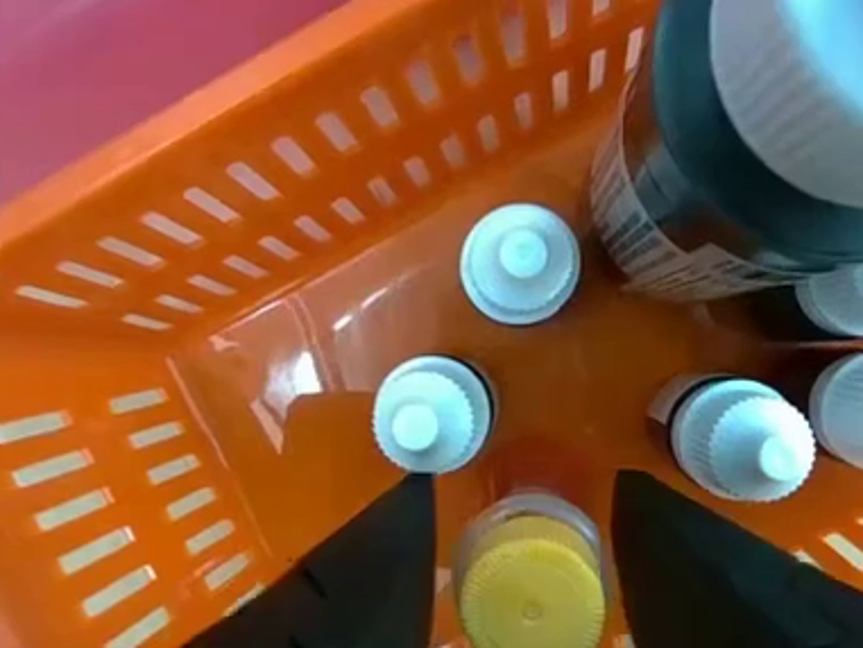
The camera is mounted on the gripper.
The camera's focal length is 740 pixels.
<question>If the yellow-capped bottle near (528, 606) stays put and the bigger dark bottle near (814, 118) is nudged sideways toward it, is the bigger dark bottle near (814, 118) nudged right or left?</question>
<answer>Left.</answer>
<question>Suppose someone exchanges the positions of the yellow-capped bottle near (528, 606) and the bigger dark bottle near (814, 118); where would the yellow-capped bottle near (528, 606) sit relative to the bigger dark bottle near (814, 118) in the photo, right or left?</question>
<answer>Right.</answer>
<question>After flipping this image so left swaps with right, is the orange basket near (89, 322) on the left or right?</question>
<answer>Right.</answer>
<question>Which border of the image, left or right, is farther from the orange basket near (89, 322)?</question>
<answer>Right.</answer>
